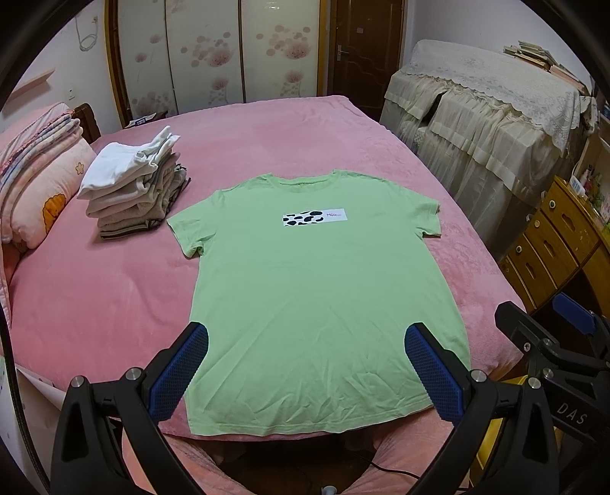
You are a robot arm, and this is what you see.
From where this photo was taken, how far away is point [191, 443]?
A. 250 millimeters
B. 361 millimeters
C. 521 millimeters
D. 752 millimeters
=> A
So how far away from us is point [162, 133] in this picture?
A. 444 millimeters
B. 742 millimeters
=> A
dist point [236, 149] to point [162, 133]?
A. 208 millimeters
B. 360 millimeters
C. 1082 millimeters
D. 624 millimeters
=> B
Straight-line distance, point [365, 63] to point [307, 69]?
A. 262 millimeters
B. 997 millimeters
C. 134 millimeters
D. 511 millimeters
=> B
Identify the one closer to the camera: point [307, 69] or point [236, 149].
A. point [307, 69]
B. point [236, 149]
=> B
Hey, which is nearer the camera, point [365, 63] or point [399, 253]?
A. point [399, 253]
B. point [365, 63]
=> A
